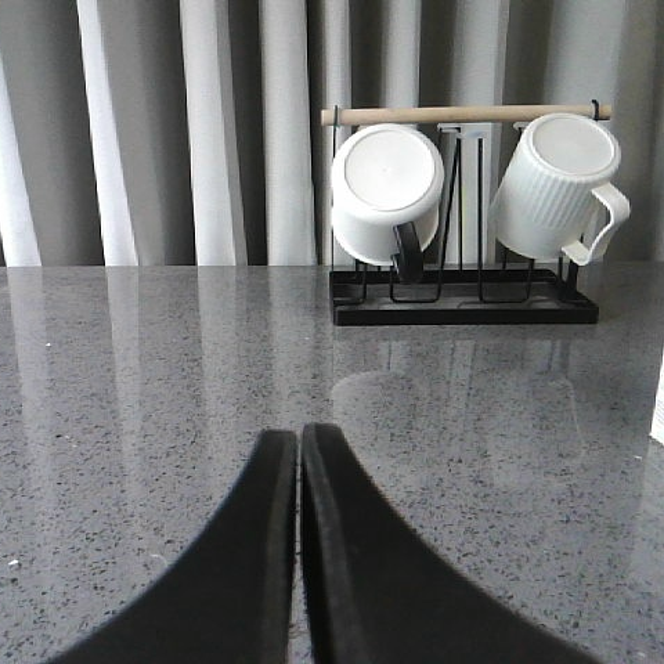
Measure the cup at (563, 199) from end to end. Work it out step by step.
Real size ≈ 11.3 cm
Edge pixels: (538, 257), (598, 124)
Apparent size = √((598 − 538)² + (257 − 124)²) = 146 px
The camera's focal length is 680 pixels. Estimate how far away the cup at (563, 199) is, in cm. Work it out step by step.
Distance from the camera = focal length × real size ÷ apparent size = 680 × 11.3 ÷ 146 = 52.6 cm
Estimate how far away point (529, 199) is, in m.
0.533
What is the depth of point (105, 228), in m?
0.769
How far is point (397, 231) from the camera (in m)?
0.509
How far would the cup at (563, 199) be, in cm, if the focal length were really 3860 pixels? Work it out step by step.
Distance from the camera = focal length × real size ÷ apparent size = 3860 × 11.3 ÷ 146 = 298.8 cm
